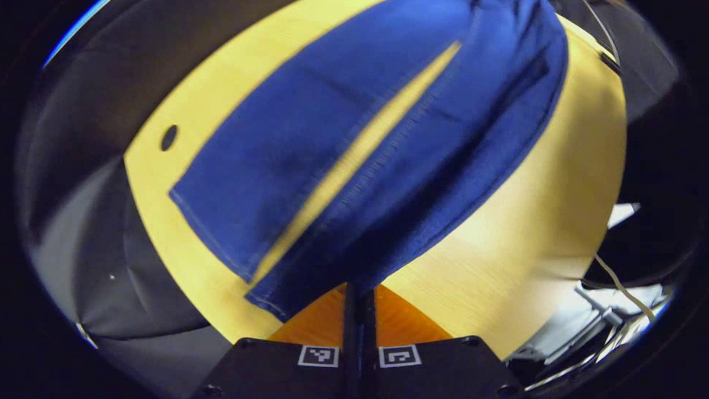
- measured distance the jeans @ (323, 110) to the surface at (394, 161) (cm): 11
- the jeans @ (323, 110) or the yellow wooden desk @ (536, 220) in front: yellow wooden desk
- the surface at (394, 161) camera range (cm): 23
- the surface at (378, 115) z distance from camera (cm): 24
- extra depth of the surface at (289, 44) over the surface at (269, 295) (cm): 7
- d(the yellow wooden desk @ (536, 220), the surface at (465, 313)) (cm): 14
